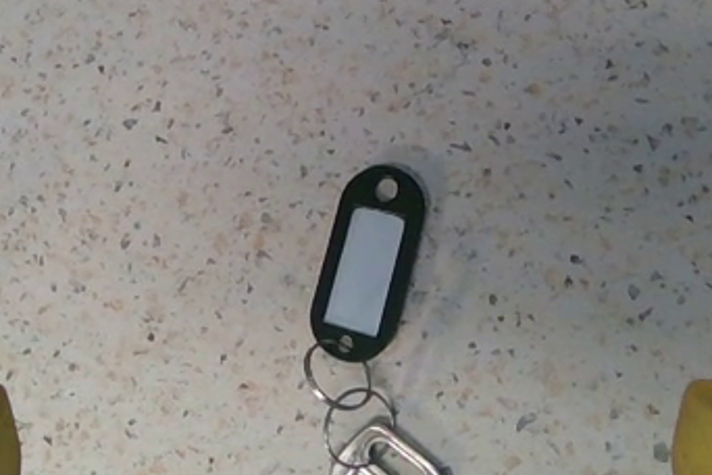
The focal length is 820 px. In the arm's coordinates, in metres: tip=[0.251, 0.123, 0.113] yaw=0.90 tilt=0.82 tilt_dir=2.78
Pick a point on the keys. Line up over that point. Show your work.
Keys: pixel (369, 259)
Spot straight below the gripper: (485, 403)
Offset right in the image ≈ -0.026 m
Offset up in the image ≈ 0.034 m
Image right, in the arm's axes = (cos(yaw), sin(yaw)) = (cos(0.90), sin(0.90)) = (0.622, 0.783)
Image up, in the arm's axes = (-sin(yaw), cos(yaw)) = (-0.783, 0.622)
Move = offset right · image right + offset up · image up = -0.026 · (0.622, 0.783) + 0.034 · (-0.783, 0.622) = (-0.043, 0.001) m
Goal = tip + move = (0.251, 0.123) + (-0.043, 0.001) = (0.208, 0.124) m
Distance to move = √((-0.043)² + 0.001²) = 0.043 m
Lined up before the move (within 0.02 m)? 0.043 ≥ 0.02, so no
